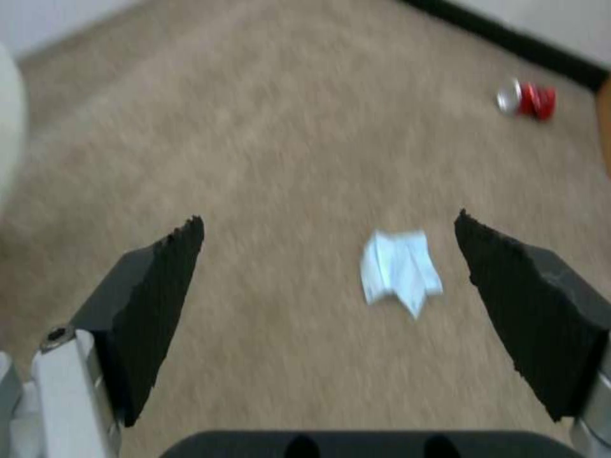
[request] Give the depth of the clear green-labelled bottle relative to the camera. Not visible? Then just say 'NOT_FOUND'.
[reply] NOT_FOUND
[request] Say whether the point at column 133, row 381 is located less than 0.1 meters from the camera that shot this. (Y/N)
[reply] Y
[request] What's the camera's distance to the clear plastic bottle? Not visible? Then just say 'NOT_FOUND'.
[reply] NOT_FOUND
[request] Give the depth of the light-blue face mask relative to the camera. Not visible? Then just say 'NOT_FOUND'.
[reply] 0.463 meters
